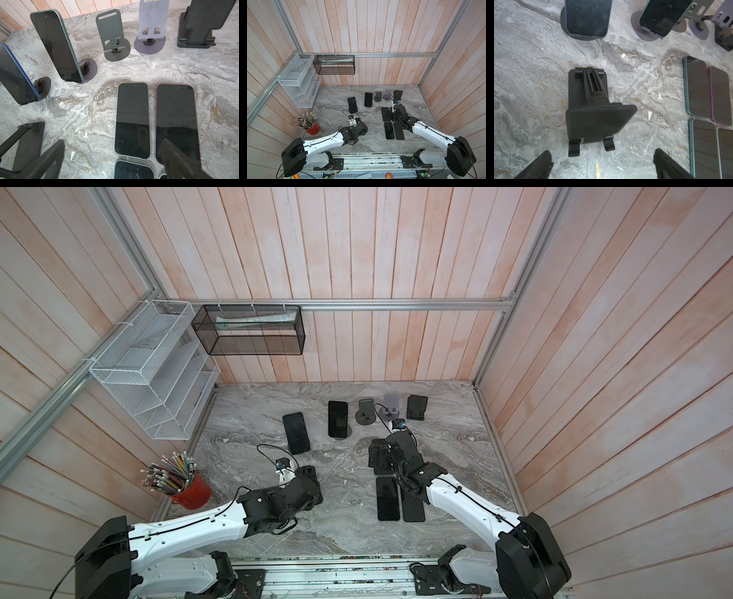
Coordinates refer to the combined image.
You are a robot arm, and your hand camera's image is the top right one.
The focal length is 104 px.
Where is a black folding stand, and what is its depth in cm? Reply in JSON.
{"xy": [593, 112], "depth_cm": 8.6}
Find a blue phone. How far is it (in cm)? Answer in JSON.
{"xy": [587, 17], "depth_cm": 16.2}
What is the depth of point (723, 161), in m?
0.229
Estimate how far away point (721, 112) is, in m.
0.263
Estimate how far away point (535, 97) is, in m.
0.162
